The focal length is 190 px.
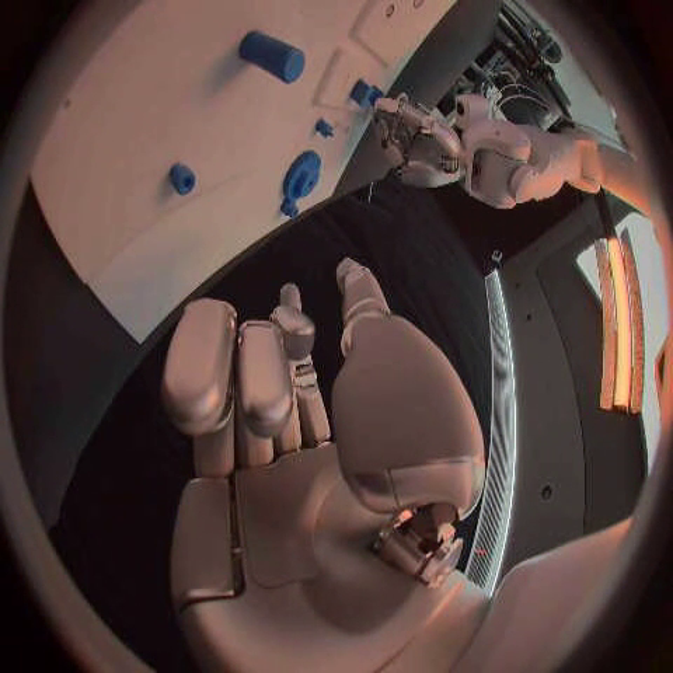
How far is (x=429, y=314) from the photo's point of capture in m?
1.031

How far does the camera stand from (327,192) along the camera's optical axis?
1.111ft

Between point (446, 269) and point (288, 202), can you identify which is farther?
point (446, 269)

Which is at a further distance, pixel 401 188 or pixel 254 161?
pixel 401 188

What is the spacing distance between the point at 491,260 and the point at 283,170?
9.974 ft

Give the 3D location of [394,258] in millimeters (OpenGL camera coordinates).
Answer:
(368, 365, -1029)

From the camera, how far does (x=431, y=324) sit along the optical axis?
100.9cm

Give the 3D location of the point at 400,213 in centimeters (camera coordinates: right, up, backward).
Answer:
(53.1, 76.3, -128.6)

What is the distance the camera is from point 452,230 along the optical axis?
191.2 centimetres

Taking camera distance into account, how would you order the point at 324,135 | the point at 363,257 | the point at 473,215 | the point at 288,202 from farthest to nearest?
the point at 473,215 → the point at 363,257 → the point at 288,202 → the point at 324,135

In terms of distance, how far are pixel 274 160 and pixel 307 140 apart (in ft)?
0.171

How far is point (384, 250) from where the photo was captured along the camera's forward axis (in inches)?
39.77

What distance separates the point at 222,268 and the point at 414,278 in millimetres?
1091

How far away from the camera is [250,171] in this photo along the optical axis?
0.464ft

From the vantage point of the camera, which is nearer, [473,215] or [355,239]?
[355,239]

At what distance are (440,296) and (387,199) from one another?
0.707 meters

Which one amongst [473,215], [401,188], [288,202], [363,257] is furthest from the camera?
[473,215]

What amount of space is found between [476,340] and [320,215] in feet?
4.682

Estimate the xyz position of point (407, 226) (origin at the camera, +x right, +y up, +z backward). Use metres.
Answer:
(0.571, 0.668, -1.265)

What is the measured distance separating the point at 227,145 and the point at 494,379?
202.2cm

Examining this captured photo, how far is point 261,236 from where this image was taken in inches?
9.98

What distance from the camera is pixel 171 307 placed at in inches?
6.54

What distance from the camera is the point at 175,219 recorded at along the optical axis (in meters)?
0.104
